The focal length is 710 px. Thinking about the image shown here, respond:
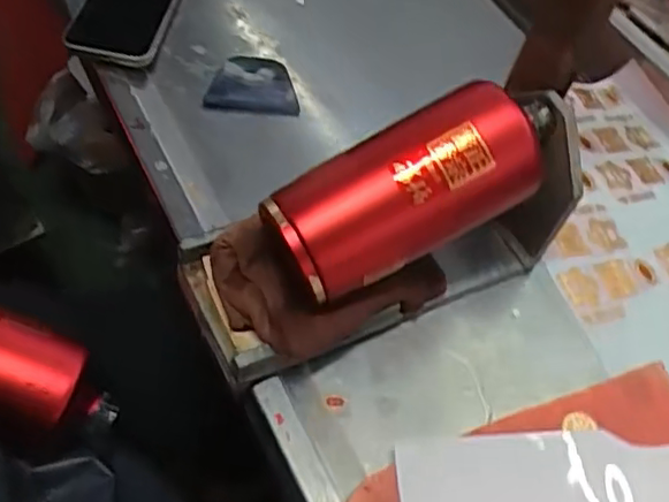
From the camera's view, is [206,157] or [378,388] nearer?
[378,388]

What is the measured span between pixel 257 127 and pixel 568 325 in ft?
0.952

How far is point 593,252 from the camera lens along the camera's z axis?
0.555 metres

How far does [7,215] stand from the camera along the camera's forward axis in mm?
868

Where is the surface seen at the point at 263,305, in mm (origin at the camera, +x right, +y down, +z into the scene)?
(-44, 34, 438)

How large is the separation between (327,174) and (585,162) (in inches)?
11.97

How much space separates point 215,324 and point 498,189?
197mm

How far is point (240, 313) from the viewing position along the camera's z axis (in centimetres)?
44.8

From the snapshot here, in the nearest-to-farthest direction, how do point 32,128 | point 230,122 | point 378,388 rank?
point 378,388
point 230,122
point 32,128

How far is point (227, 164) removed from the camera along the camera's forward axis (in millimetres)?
563

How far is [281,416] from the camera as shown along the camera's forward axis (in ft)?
1.434

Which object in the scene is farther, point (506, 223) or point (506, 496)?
point (506, 223)

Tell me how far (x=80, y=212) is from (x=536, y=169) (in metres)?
1.034

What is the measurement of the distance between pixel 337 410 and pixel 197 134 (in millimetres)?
253

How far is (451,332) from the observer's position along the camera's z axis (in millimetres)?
501

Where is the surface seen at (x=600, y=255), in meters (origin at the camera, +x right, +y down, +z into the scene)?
(0.209, 0.003, 0.556)

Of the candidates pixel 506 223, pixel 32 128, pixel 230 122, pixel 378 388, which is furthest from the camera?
pixel 32 128

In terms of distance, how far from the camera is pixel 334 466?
0.429 m

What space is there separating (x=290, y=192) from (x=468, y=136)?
0.111 meters

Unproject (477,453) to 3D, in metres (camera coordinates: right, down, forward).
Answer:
(0.088, 0.124, 0.434)

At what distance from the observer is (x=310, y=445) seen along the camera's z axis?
0.433 meters

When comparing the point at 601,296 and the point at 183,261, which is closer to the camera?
the point at 183,261

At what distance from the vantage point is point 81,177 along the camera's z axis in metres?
1.243
